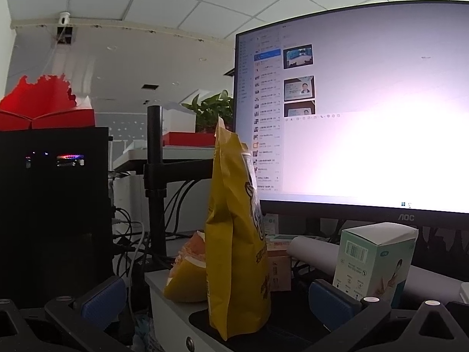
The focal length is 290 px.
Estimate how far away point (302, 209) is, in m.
0.417
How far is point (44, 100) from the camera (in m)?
0.518
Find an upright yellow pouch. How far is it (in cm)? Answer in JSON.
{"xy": [235, 235], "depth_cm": 26.6}
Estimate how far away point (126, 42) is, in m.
2.660
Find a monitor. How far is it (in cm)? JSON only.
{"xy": [392, 113], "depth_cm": 32.4}
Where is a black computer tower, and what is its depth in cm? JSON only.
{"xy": [14, 224], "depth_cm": 40.7}
